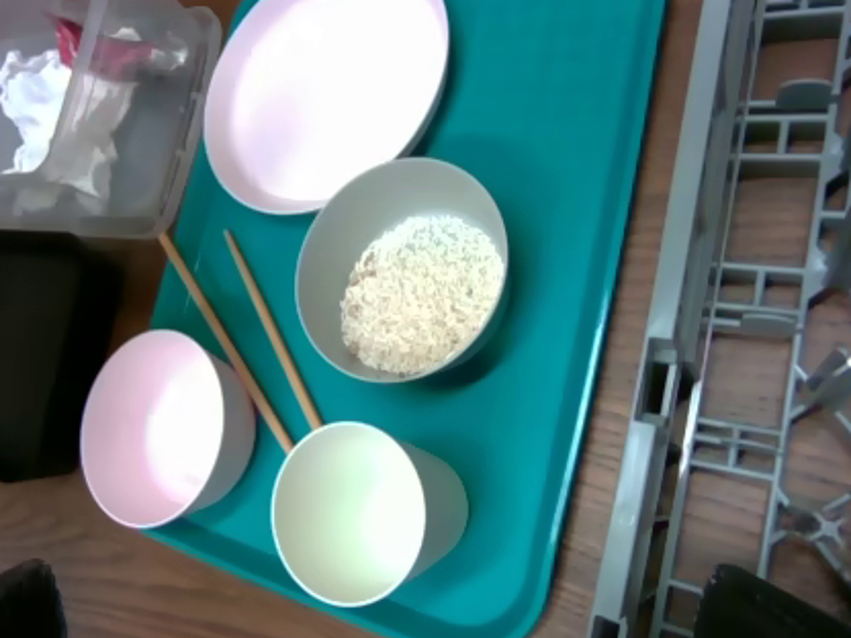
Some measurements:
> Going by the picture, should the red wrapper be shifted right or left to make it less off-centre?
right
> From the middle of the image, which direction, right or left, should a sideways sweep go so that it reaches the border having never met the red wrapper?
right
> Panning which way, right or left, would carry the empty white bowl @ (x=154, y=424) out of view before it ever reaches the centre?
right
